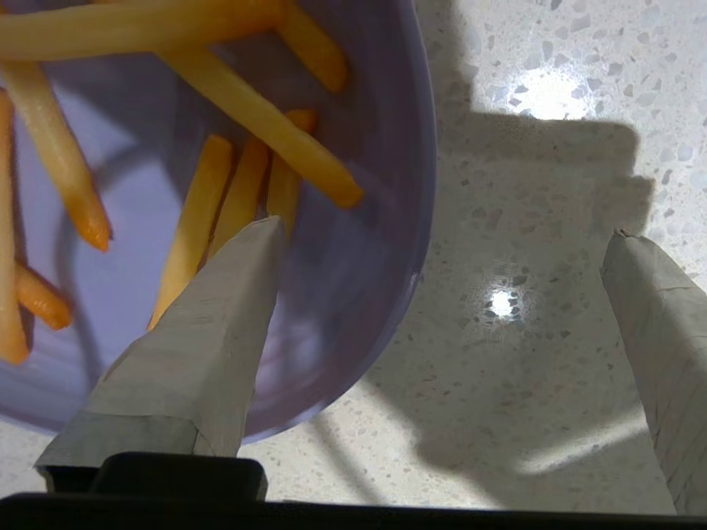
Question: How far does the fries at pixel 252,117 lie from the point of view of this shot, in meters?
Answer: Depth: 0.124 meters.

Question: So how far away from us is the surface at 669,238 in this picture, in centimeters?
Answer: Estimated at 12.5 centimeters.

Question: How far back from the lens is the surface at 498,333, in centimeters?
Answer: That's 14.6 centimeters.

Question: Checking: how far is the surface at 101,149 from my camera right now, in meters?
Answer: 0.149 meters.

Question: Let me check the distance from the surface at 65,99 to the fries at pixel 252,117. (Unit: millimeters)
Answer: It's about 61 millimeters.

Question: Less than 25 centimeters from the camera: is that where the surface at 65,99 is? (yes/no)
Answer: yes

